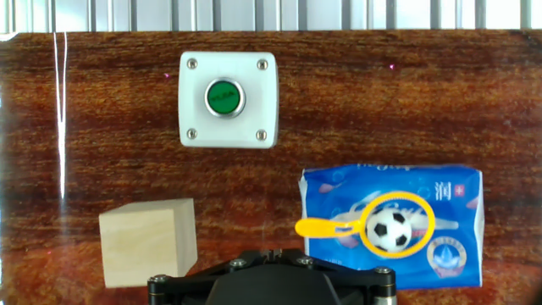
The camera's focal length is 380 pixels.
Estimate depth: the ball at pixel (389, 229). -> roughly 30.1 cm
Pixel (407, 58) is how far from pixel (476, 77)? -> roughly 6.4 cm
